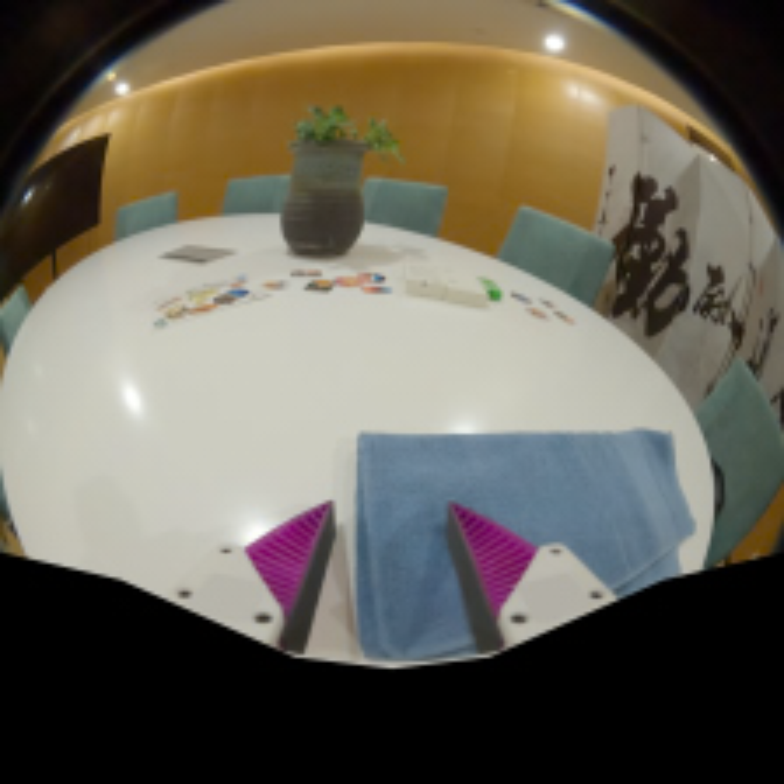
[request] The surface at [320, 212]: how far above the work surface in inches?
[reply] 4
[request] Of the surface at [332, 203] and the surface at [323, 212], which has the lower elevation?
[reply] surface at [323, 212]
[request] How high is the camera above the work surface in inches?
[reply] 8
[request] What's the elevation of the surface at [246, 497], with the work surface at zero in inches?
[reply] 0
